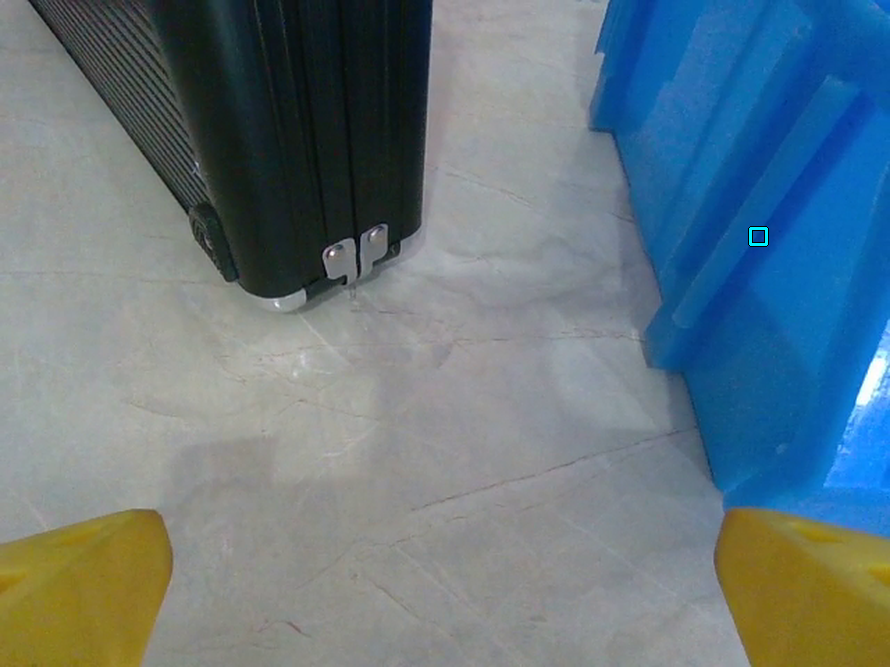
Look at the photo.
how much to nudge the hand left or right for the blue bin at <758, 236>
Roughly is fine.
Right 7 cm.
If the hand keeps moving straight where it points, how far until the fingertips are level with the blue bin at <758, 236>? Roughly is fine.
5 cm.
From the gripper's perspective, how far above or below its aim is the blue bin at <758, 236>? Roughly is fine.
Up 4 cm.
